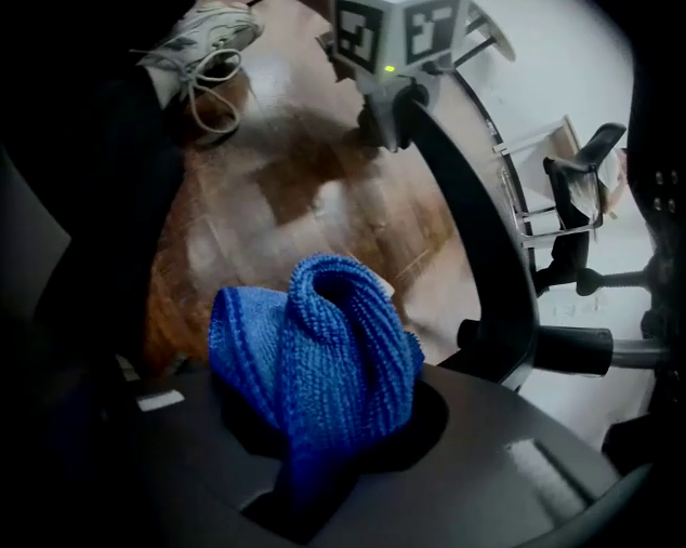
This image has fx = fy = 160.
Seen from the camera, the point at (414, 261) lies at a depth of 0.25 m.
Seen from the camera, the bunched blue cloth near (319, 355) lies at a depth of 0.07 m.
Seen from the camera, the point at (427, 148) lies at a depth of 0.13 m.
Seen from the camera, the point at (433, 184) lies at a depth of 0.29 m.
